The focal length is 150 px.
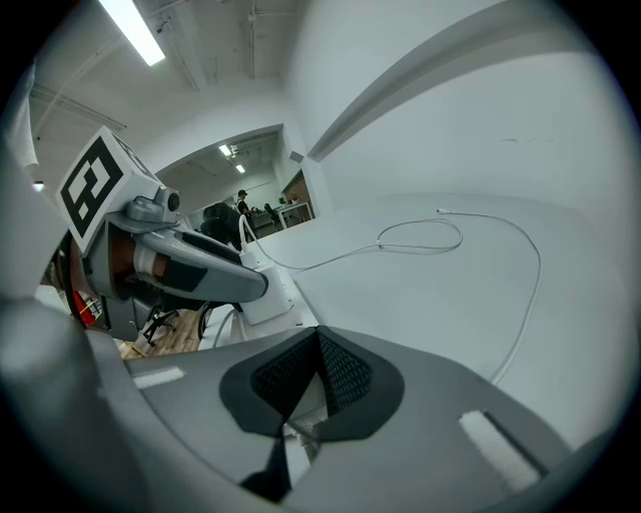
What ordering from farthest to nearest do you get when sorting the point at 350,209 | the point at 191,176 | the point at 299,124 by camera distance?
the point at 191,176, the point at 299,124, the point at 350,209

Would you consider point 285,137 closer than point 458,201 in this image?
No

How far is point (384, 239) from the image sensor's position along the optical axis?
0.316 meters

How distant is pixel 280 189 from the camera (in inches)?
185.19

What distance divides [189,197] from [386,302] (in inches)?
233.82

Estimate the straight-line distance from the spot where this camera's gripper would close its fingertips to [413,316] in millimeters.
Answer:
102

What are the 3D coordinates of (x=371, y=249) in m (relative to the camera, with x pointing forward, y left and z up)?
(0.288, -0.097, 0.006)

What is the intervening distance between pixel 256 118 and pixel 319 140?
1.256 metres

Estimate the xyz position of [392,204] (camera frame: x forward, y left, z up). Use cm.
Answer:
(62.2, -31.6, 21.6)

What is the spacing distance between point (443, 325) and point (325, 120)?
1.817 meters

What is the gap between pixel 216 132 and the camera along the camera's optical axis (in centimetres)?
164.9

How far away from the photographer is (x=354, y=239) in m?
0.364

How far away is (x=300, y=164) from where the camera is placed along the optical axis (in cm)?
243.8

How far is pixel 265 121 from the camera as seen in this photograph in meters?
1.834

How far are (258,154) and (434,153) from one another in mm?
5102

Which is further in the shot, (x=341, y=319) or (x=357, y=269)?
(x=357, y=269)

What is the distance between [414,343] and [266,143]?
5.368 metres

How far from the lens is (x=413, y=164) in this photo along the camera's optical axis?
81.5cm

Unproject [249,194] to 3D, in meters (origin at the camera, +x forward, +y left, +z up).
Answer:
(4.404, 2.318, 1.876)

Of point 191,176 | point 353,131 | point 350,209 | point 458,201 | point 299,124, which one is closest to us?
point 458,201

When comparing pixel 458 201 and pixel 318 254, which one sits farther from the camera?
pixel 458 201

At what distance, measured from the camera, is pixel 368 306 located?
16.3cm

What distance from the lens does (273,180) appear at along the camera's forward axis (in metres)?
4.526

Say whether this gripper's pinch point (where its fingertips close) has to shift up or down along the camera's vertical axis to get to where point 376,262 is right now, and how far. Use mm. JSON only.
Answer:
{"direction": "up", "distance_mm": 38}

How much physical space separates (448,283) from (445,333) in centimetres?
7.4

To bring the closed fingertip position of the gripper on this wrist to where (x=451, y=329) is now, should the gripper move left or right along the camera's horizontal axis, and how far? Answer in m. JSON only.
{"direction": "right", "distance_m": 0.122}

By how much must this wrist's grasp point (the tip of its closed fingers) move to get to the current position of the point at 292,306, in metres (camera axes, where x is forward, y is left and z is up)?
(0.055, 0.025, -0.007)
